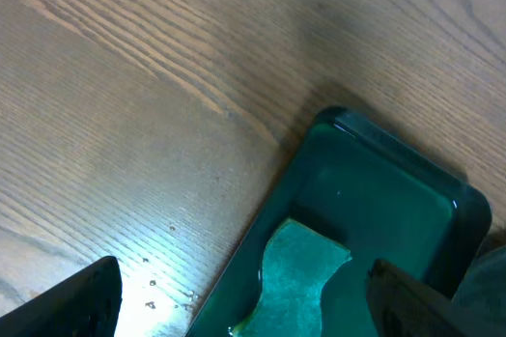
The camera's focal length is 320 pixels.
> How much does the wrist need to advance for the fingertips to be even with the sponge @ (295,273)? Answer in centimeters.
13
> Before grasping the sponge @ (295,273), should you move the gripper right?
yes
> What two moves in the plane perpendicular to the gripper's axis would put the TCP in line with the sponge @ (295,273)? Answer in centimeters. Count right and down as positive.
[5, 13]
